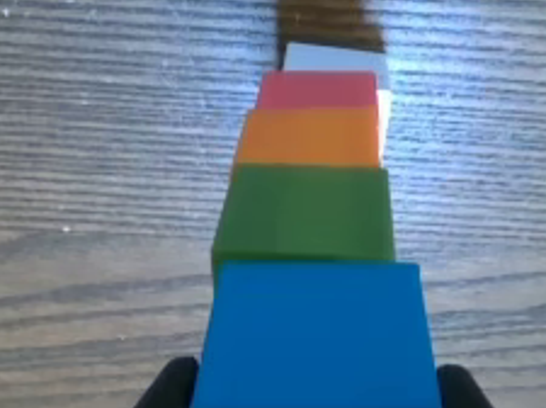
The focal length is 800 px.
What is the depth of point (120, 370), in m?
0.253
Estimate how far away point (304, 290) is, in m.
0.095
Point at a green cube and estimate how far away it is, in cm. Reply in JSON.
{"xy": [306, 212], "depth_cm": 11.5}
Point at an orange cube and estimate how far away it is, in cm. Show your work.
Position in the image: (321, 137)
Edges: (243, 137), (377, 137)
Span in pixels = 377 − 243 = 134 px
True span ≈ 2.3 cm
Distance from the camera = focal length × true span ÷ span in pixels = 800 × 2.3 ÷ 134 = 13.7 cm
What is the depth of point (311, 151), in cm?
13.2
